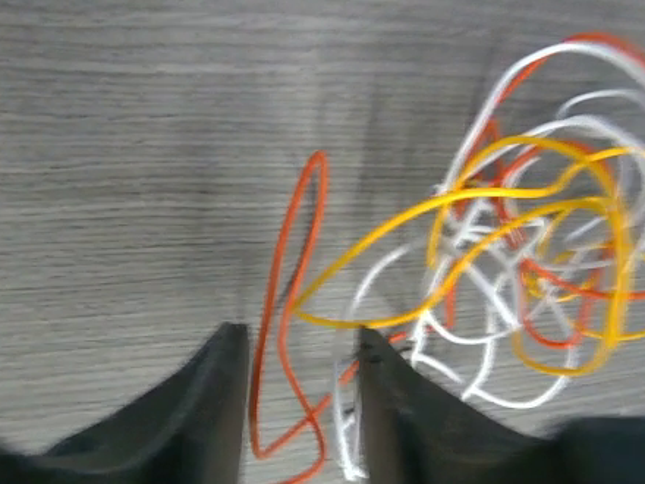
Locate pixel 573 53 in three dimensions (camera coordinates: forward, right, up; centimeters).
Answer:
(19.0, 8.1, 6.1)

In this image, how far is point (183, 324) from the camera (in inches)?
6.81

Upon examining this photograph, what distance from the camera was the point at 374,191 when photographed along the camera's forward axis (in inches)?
7.11

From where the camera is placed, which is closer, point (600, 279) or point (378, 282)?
point (378, 282)

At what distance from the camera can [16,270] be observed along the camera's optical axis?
15.3 cm

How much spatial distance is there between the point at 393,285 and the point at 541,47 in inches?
3.50

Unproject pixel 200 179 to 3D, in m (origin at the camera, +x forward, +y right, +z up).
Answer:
(0.162, -0.034, 0.017)

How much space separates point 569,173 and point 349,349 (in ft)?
0.304

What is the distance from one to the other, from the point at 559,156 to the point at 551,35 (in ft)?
0.130

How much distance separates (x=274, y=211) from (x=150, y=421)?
9.6 centimetres

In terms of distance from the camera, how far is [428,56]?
0.569 feet

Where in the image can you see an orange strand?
(283, 355)

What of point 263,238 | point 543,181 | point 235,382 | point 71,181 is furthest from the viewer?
point 543,181

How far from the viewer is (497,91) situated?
17.8cm

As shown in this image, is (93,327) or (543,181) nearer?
(93,327)

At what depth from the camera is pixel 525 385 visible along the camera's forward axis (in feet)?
0.747

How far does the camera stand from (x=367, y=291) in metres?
0.191

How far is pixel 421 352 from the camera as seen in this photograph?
20.5cm
